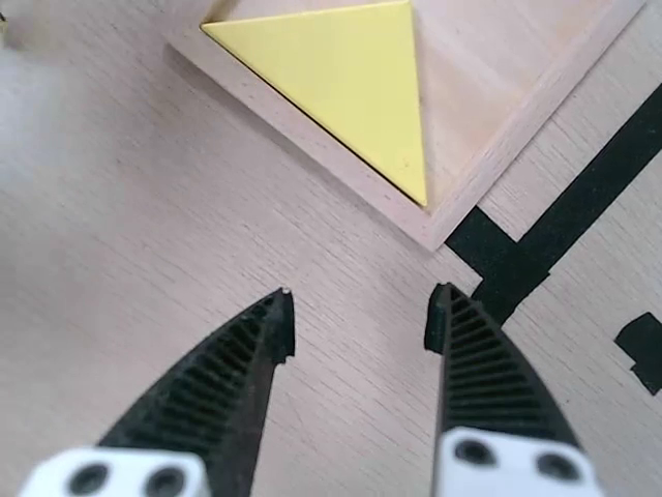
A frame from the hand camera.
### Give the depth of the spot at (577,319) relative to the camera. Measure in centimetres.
19.3 cm

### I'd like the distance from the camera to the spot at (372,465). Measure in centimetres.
20.0 cm

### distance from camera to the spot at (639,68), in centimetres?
17.3 cm

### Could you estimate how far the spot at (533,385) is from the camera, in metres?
0.092 m

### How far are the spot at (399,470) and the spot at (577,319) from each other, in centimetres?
9.8 cm

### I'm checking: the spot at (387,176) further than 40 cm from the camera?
no

